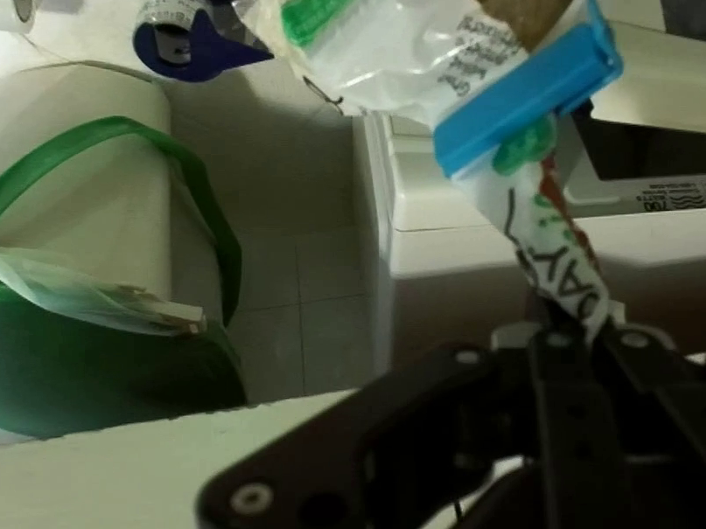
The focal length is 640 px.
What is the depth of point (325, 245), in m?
0.697
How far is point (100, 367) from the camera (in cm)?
41.7
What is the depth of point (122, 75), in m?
0.510
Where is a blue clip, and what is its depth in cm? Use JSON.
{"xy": [572, 68], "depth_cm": 13.0}
